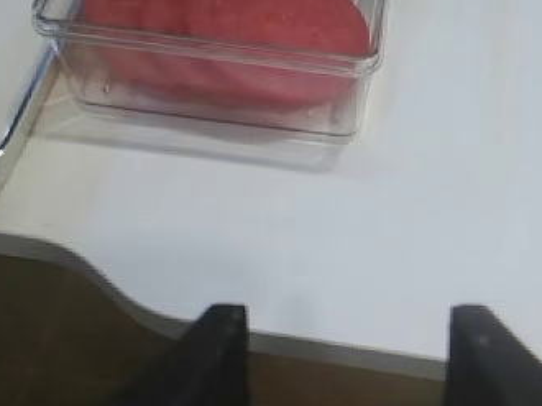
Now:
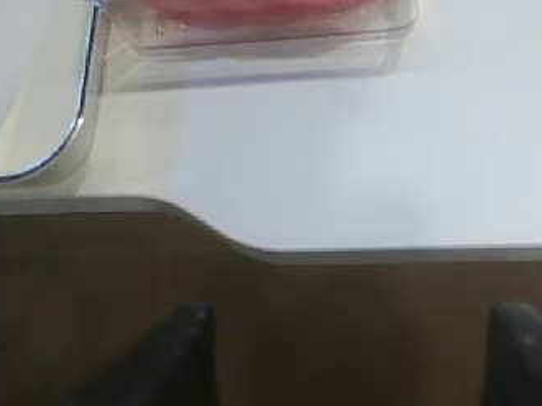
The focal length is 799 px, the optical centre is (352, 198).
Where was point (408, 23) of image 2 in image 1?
[350, 132]
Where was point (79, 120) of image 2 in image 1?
[0, 151]
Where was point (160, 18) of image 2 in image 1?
[110, 80]
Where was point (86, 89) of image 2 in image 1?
[16, 124]
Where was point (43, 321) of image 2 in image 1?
out of view
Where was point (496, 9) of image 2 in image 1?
[434, 137]
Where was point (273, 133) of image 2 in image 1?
[198, 205]
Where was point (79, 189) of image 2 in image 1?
out of view
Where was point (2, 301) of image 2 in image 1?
out of view
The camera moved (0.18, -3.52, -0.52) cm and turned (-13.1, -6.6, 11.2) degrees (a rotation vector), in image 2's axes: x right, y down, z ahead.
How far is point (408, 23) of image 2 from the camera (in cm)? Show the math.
In image 1: (350, 132)
Lens distortion: small
Without the rotation = (350, 132) rotated by (13.1, 6.6, -11.2) degrees = (412, -66)
Shift in y = -66 - 23 = -89 px
Pixels from centre = -66 - 198 = -264 px
Depth = (focal length * move down - pixels from centre * move ahead) / shift = (799 * (-3.52) - (-264) * (-0.52)) / (-89) = (-2812.48 - 137.28) / (-89) = -2949.76 / (-89) = 33.1 cm
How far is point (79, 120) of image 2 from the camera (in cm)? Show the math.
In image 1: (0, 151)
Lens distortion: small
Without the rotation = (0, 151) rotated by (13.1, 6.6, -11.2) degrees = (76, 30)
Shift in y = 30 - 120 = -90 px
Pixels from centre = 30 - 198 = -168 px
Depth = (focal length * move down - pixels from centre * move ahead) / shift = (799 * (-3.52) - (-168) * (-0.52)) / (-90) = (-2812.48 - 87.36) / (-90) = -2899.84 / (-90) = 32.2 cm
